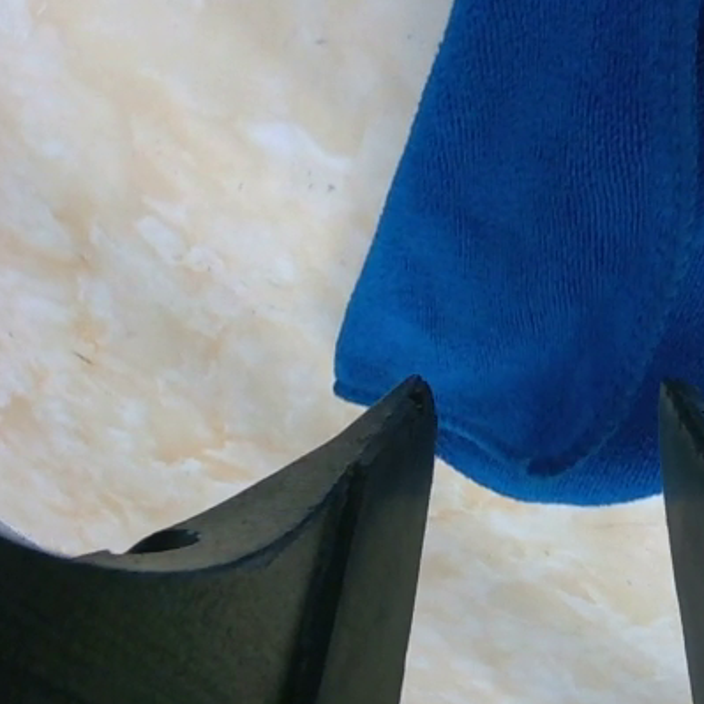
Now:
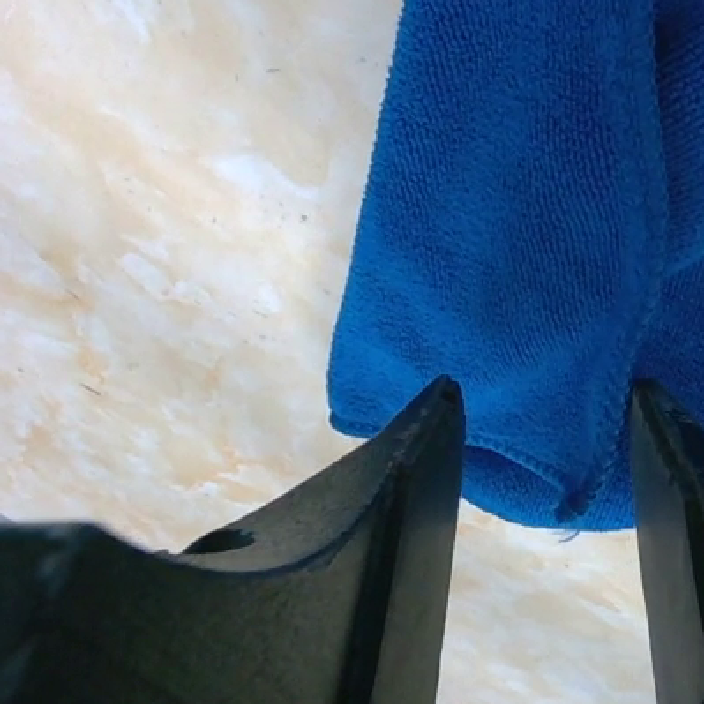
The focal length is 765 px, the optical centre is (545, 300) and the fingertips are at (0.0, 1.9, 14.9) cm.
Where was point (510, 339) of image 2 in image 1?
[527, 309]
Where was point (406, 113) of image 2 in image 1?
[452, 86]
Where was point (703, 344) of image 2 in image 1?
out of view
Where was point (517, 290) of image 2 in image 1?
[539, 261]
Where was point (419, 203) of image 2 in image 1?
[453, 173]
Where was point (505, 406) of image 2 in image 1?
[506, 383]
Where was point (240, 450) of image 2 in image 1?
[231, 426]
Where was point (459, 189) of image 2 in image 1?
[494, 161]
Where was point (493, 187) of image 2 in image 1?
[528, 160]
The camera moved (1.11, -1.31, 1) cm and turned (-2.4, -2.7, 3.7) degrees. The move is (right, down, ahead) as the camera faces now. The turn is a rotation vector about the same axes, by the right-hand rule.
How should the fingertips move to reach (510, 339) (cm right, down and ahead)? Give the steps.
In image 1: (527, 309)
Lens distortion: small
Corrected for the turn = (527, 309) rotated by (2.4, 2.7, -3.7) degrees = (563, 277)
Shift in y = 277 - 339 = -62 px
Pixels from centre = 277 - 300 = -23 px
Depth = (focal length * move down - pixels from centre * move ahead) / shift = (765 * (-1.31) - (-23) * 1) / (-62) = (-1002.15 - (-23)) / (-62) = -979.15 / (-62) = 15.8 cm
Right of the camera = (x - centre x) * depth / focal length = (510 - 545) * 15.8 / 765 = -0.7 cm
Down from the camera = (y - centre y) * depth / focal length = (339 - 300) * 15.8 / 765 = 0.8 cm
From the fingertips = (right, down, depth) - fingertips = (-0.7, 0.8, 15.8) - (0.0, 1.9, 14.9) = (-0.7, -1.1, 0.9) cm
Between the fingers? maybe
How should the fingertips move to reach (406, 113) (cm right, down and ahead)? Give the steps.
In image 1: (452, 86)
Lens distortion: small
Corrected for the turn = (452, 86) rotated by (2.4, 2.7, -3.7) degrees = (473, 58)
Shift in x = 473 - 406 = 67 px
Pixels from centre = 473 - 545 = -72 px
Depth = (focal length * move right - pixels from centre * move ahead) / shift = (765 * 1.11 - (-72) * 1) / 67 = (849.15 - (-72)) / 67 = 921.15 / 67 = 13.7 cm
Right of the camera = (x - centre x) * depth / focal length = (406 - 545) * 13.7 / 765 = -2.5 cm
Down from the camera = (y - centre y) * depth / focal length = (113 - 300) * 13.7 / 765 = -3.3 cm
From the fingertips = (right, down, depth) - fingertips = (-2.5, -3.3, 13.7) - (0.0, 1.9, 14.9) = (-2.5, -5.2, -1.2) cm
Between the fingers? no
